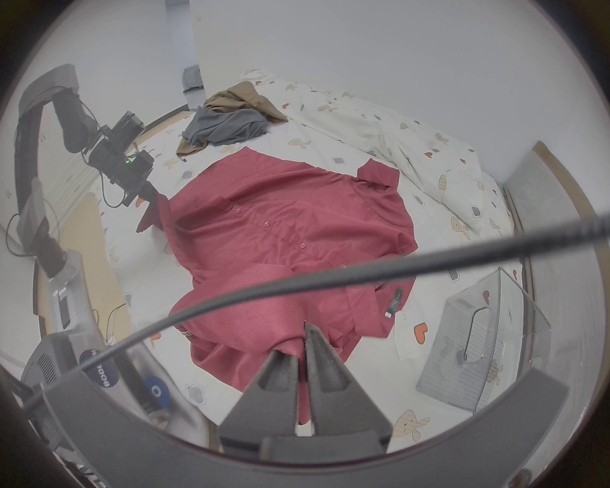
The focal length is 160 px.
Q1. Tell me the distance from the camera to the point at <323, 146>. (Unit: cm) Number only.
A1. 54.9

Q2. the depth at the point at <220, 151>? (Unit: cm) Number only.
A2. 52.0

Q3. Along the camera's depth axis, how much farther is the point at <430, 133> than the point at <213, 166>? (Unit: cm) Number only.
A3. 16.2

